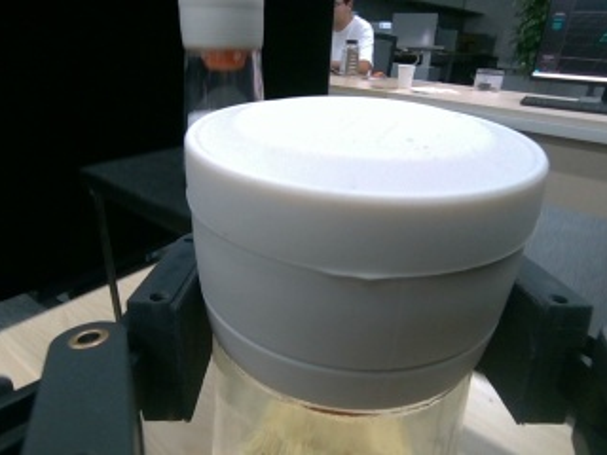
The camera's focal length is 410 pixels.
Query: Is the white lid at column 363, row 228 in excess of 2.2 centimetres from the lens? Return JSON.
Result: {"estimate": true}
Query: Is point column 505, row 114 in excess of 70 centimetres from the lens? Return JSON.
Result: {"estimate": true}
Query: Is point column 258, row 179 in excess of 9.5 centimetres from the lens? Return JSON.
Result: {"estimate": false}
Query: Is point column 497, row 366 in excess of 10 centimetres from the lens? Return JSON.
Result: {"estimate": false}
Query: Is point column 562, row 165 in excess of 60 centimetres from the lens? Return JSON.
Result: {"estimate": true}
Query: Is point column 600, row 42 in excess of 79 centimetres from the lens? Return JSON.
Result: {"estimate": true}
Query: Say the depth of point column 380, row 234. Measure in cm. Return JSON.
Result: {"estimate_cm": 4.9}
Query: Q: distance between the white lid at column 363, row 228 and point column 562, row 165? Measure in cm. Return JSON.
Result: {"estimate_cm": 164.6}
